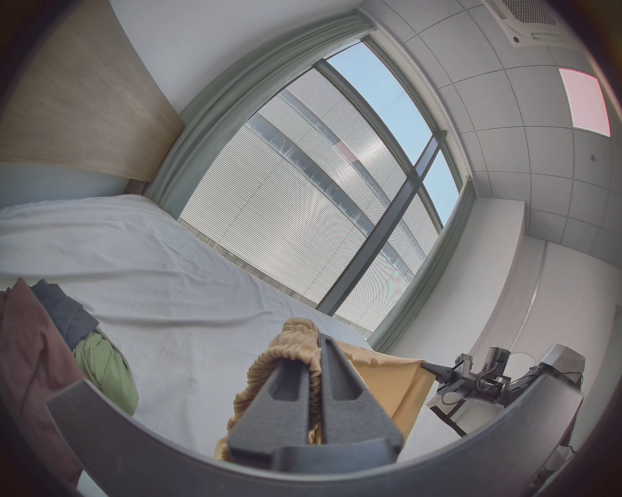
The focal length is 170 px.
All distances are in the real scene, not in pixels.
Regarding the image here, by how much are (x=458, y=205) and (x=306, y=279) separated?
2.15 metres

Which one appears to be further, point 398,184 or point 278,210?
point 398,184

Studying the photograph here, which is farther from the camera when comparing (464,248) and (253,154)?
(464,248)

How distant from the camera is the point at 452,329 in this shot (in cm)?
138.0

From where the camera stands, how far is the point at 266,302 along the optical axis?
2.666ft

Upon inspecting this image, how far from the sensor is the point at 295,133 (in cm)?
107.7

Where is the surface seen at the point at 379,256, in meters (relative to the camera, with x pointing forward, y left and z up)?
(1.515, -0.649, -0.074)

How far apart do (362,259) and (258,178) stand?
107.4 centimetres

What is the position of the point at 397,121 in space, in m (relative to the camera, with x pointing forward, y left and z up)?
(1.383, -0.921, 1.341)

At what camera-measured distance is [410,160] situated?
1.54 meters

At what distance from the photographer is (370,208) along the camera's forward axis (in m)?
1.47

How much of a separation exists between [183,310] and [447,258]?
8.309ft

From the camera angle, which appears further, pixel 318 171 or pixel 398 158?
pixel 398 158

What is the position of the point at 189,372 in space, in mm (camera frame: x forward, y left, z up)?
(237, 239, -246)

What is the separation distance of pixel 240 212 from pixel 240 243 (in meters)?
0.21

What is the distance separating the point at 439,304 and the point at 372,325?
2.923ft

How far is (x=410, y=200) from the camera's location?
1462mm

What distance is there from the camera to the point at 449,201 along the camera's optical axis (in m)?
1.90

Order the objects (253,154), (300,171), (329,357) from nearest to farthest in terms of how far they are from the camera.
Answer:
(329,357) → (253,154) → (300,171)

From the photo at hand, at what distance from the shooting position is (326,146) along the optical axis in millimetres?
1181

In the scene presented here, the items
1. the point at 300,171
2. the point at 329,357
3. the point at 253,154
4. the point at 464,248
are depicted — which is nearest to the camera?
the point at 329,357

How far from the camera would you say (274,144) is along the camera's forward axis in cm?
104.3

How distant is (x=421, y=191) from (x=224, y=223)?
1.91 metres
